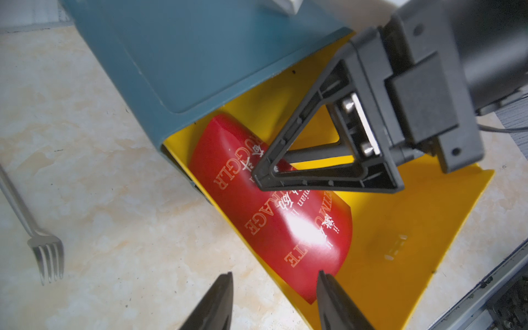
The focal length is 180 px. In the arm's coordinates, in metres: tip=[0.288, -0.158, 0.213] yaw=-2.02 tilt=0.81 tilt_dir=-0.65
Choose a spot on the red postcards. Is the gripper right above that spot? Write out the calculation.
Red postcards: pixel (256, 223)
Going straight down, the gripper lands at: (243, 253)
Offset right in the image ~ -0.003 m
Offset up in the image ~ 0.029 m
Image right, in the arm's axes = (cos(yaw), sin(yaw)) = (cos(-2.02), sin(-2.02)) = (-0.434, -0.901)
Image up, in the arm's axes = (-sin(yaw), cos(yaw)) = (0.901, -0.434)
Move = offset right * image right + offset up * image up = -0.003 * (-0.434, -0.901) + 0.029 * (0.901, -0.434) = (0.027, -0.010) m
Target = tip + move = (0.288, -0.158) + (0.027, -0.010) = (0.315, -0.168) m
Distance to move = sqrt(0.027**2 + (-0.010)**2) = 0.029 m
Lined up (within 0.02 m)? 0.029 >= 0.02, so no
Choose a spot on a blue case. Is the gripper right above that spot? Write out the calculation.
Blue case: pixel (214, 57)
Going straight down, the gripper lands at: (243, 253)
Offset right in the image ~ -0.036 m
Offset up in the image ~ 0.111 m
Image right, in the arm's axes = (cos(yaw), sin(yaw)) = (cos(-2.02), sin(-2.02)) = (-0.434, -0.901)
Image up, in the arm's axes = (-sin(yaw), cos(yaw)) = (0.901, -0.434)
Move = offset right * image right + offset up * image up = -0.036 * (-0.434, -0.901) + 0.111 * (0.901, -0.434) = (0.116, -0.016) m
Target = tip + move = (0.288, -0.158) + (0.116, -0.016) = (0.404, -0.174) m
Distance to move = sqrt(0.116**2 + (-0.016)**2) = 0.117 m
Lined up (within 0.02 m)? 0.117 >= 0.02, so no
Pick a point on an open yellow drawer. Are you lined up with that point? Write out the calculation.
Open yellow drawer: pixel (428, 228)
Going straight down, the gripper lands at: (243, 253)
Offset right in the image ~ 0.132 m
Offset up in the image ~ 0.025 m
Image right, in the arm's axes = (cos(yaw), sin(yaw)) = (cos(-2.02), sin(-2.02)) = (-0.434, -0.901)
Image up, in the arm's axes = (-sin(yaw), cos(yaw)) = (0.901, -0.434)
Move = offset right * image right + offset up * image up = 0.132 * (-0.434, -0.901) + 0.025 * (0.901, -0.434) = (-0.035, -0.130) m
Target = tip + move = (0.288, -0.158) + (-0.035, -0.130) = (0.253, -0.288) m
Distance to move = sqrt((-0.035)**2 + (-0.130)**2) = 0.135 m
Lined up (within 0.02 m)? 0.135 >= 0.02, so no
